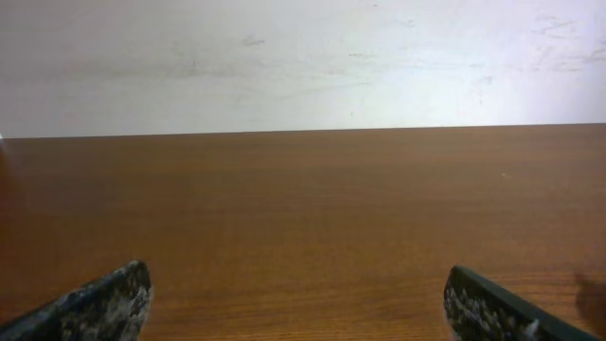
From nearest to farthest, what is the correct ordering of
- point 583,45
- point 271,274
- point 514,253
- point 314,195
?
point 271,274 → point 514,253 → point 314,195 → point 583,45

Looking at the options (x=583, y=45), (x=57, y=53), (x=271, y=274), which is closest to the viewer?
(x=271, y=274)

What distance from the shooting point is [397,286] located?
298 millimetres

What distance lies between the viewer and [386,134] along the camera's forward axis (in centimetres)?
61.3

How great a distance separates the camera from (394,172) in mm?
483

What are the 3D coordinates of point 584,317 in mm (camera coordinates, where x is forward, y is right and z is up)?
(269, 247, -129)

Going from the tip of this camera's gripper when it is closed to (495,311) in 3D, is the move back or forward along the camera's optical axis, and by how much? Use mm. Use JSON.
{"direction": "back", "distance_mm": 22}

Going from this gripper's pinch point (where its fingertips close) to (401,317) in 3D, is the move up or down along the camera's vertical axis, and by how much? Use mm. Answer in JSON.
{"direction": "down", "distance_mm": 95}

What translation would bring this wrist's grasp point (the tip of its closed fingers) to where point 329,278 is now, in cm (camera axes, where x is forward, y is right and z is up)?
(21.2, 2.7, -7.4)

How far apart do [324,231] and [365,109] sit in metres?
0.328

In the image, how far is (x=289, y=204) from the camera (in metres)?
0.414

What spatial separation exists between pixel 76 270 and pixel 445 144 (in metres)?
0.581

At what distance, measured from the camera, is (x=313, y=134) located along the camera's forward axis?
613 mm

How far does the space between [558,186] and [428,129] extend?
0.798ft

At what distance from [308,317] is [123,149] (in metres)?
0.469

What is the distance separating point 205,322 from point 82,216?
245 millimetres

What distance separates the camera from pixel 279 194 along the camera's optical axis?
1.417 feet

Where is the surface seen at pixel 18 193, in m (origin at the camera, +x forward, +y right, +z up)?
(0.433, -0.407, -0.032)

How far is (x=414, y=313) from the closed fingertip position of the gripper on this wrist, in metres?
0.225

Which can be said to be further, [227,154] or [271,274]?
[227,154]

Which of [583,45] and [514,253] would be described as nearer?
[514,253]

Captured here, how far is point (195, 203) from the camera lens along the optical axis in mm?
416

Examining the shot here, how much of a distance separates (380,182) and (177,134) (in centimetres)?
40.4

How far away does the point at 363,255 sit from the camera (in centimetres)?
33.4

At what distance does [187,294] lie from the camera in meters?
0.291

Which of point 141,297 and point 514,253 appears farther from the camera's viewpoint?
point 514,253

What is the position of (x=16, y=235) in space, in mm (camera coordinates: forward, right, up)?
(360, -340, -76)
